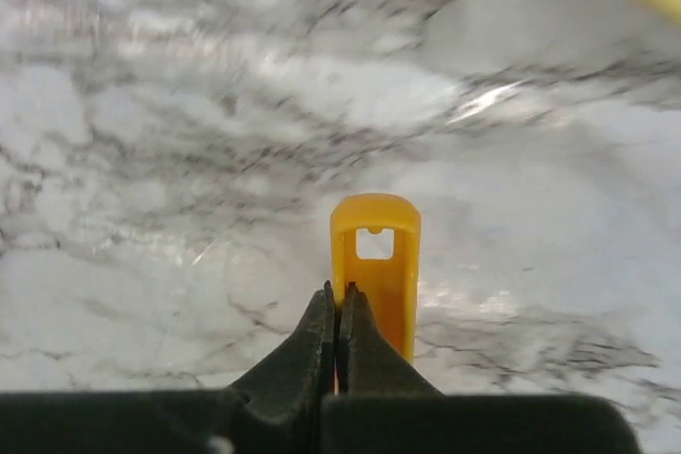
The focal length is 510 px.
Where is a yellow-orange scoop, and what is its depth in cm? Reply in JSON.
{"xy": [388, 281], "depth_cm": 14.9}
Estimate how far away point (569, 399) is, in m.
0.034
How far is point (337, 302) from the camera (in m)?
0.137
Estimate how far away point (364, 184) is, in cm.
19.6
